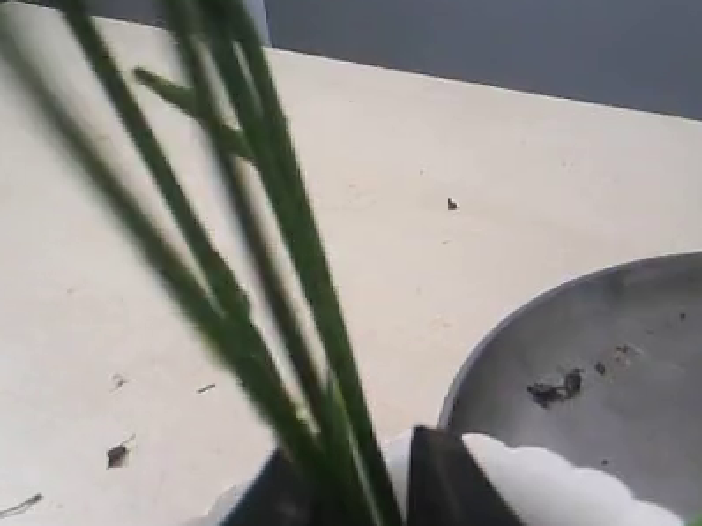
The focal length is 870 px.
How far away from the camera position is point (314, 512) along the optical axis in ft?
0.310

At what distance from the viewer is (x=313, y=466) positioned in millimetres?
103

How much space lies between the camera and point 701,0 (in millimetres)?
689

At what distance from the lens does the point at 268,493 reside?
97 millimetres
